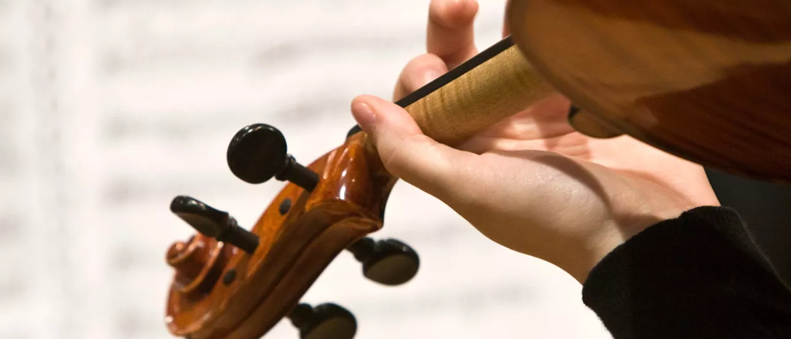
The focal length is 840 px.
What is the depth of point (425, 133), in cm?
31.8
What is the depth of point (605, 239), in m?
0.297
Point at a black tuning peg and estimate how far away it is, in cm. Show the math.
Position in the image: (266, 158)
Edge pixels: (231, 140), (317, 182)
Apparent span = √((317 - 231)² + (182 - 140)²) = 96 px
Real span ≈ 3.7 cm
Distance = focal length × real span / apparent span = 840 × 3.7 / 96 = 32.4 cm
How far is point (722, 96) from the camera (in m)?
0.226
